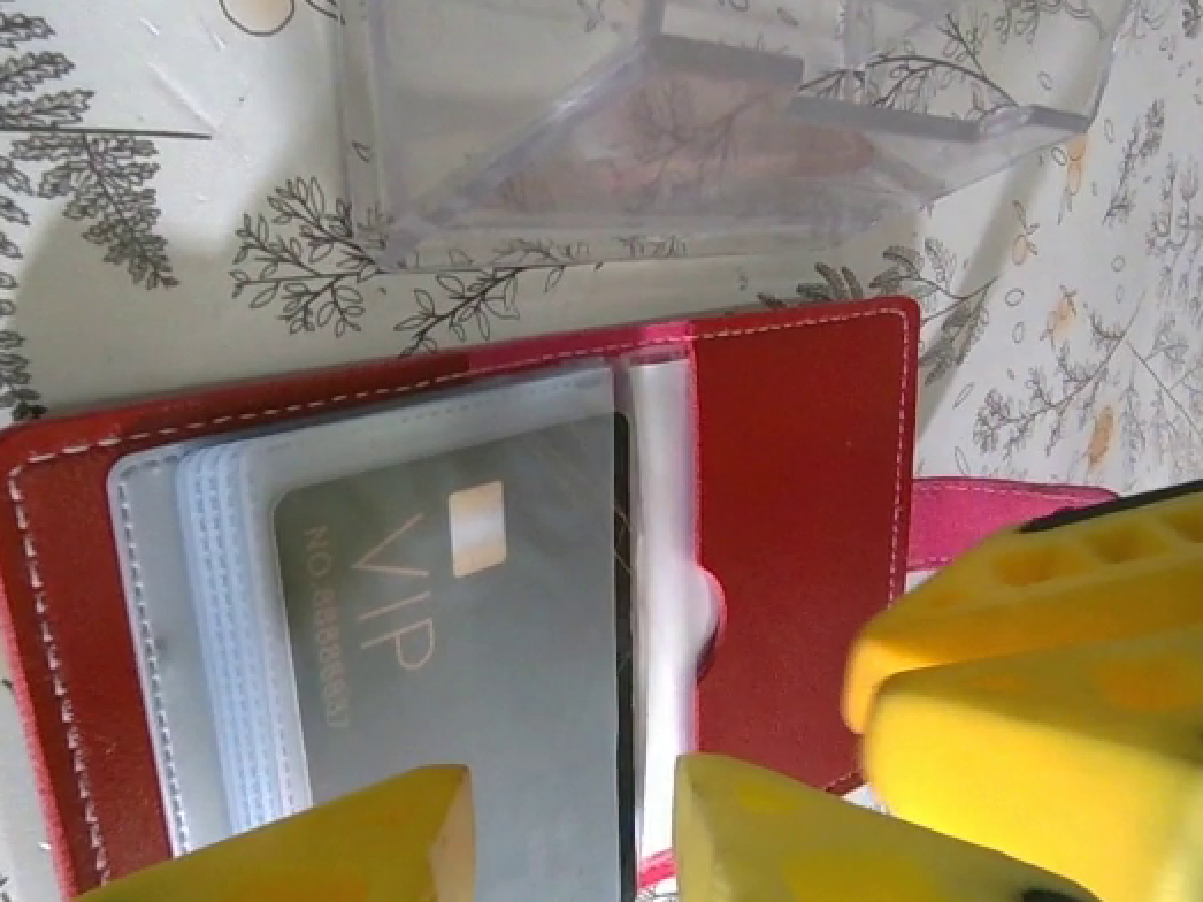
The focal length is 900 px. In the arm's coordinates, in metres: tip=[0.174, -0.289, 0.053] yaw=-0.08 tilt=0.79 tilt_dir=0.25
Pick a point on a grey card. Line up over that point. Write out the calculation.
Grey card: pixel (470, 636)
Going straight down, the gripper lands at: (425, 717)
Gap right in the image ≈ 0.007 m
Gap up in the image ≈ 0.009 m
Image right, in the arm's axes = (cos(yaw), sin(yaw)) = (cos(-0.08), sin(-0.08)) = (0.997, -0.080)
Image up, in the arm's axes = (-sin(yaw), cos(yaw)) = (0.080, 0.997)
Move = gap right × image right + gap up × image up = 0.007 × (0.997, -0.080) + 0.009 × (0.080, 0.997) = (0.008, 0.008) m
New position = tip + move = (0.174, -0.289) + (0.008, 0.008) = (0.182, -0.281) m
Distance to move = √(0.008² + 0.008²) = 0.011 m
Lined up to begin with (within 0.02 m)? 0.011 < 0.02, so yes
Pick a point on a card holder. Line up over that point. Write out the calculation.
Card holder: pixel (803, 500)
Going straight down, the gripper lands at: (425, 717)
Gap right in the image ≈ 0.087 m
Gap up in the image ≈ 0.012 m
Image right, in the arm's axes = (cos(yaw), sin(yaw)) = (cos(-0.08), sin(-0.08)) = (0.997, -0.080)
Image up, in the arm's axes = (-sin(yaw), cos(yaw)) = (0.080, 0.997)
Move = gap right × image right + gap up × image up = 0.087 × (0.997, -0.080) + 0.012 × (0.080, 0.997) = (0.088, 0.005) m
New position = tip + move = (0.174, -0.289) + (0.088, 0.005) = (0.262, -0.284) m
Distance to move = √(0.088² + 0.005²) = 0.088 m
Lined up to begin with (within 0.02 m)? 0.088 ≥ 0.02, so no
